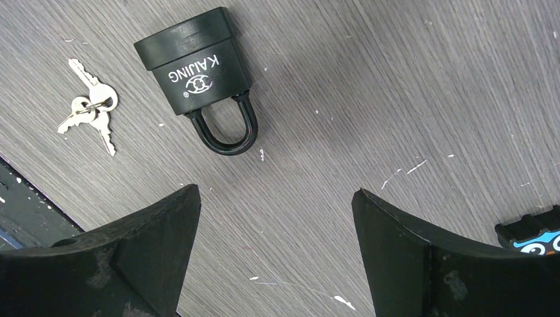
Operator: If x-coordinates increased from the right edge toward the left edge, would the small silver key located at x=80, y=102 have a lower x-coordinate than the black padlock?
A. yes B. no
Robot: B. no
Operator: If this image were spun half a turn, would the gripper appear right of the black padlock?
A. no B. yes
Robot: A. no
Operator: Which half of the photo could be discarded by mistake without losing the small silver key located at x=80, y=102, right or left?
A. left B. right
Robot: B. right
Operator: Which of the black padlock or the small silver key located at x=80, y=102 leaves more empty space between itself and the top of the image?
A. the small silver key B. the black padlock
Robot: A. the small silver key
